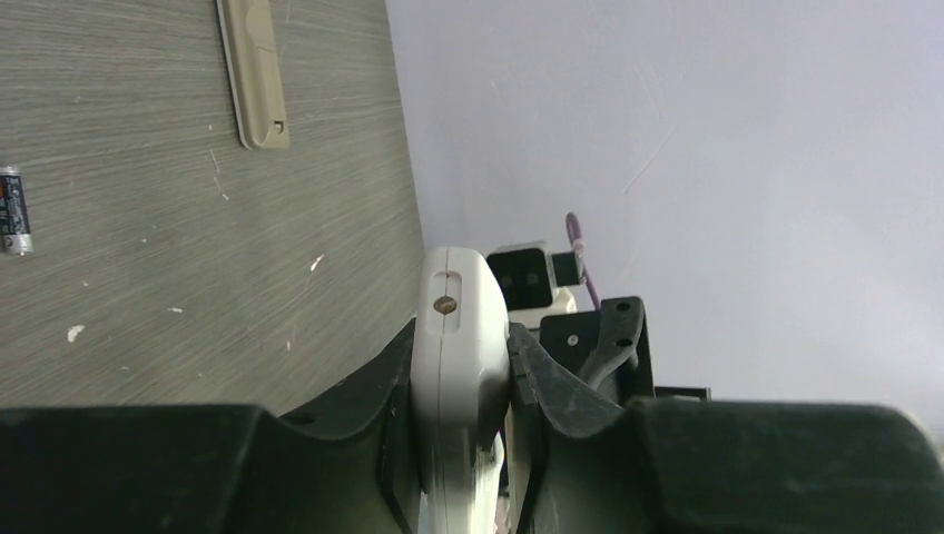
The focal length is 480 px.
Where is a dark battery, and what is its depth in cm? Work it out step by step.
Pixel: (15, 217)
Edge pixels: (6, 166), (18, 253)
Size in pixels = √((18 − 6)² + (253 − 166)²) = 88 px
True size ≈ 4.2 cm
Distance = focal length × true size ÷ size in pixels = 480 × 4.2 ÷ 88 = 22.9 cm
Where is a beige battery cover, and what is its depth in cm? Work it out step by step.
Pixel: (254, 72)
Edge pixels: (230, 77), (278, 69)
Size in pixels = √((278 − 230)² + (77 − 69)²) = 49 px
True size ≈ 3.9 cm
Distance = focal length × true size ÷ size in pixels = 480 × 3.9 ÷ 49 = 38.2 cm
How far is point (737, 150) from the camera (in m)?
0.635
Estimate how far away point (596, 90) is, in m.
0.646
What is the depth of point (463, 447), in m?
0.097
